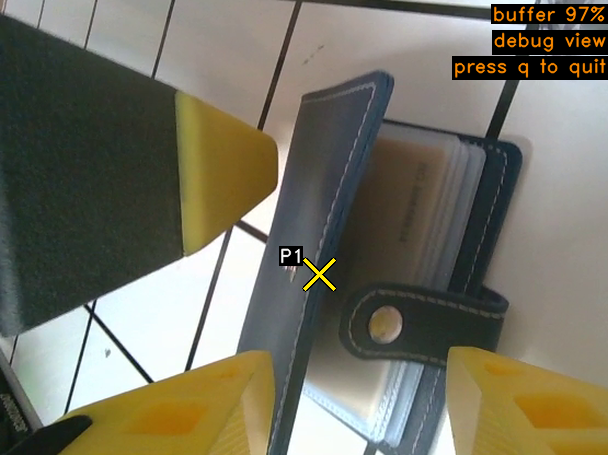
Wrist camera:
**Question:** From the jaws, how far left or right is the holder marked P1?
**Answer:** Left 0.9 centimeters

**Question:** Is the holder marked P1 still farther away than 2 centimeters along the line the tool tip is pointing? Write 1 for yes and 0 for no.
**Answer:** 0

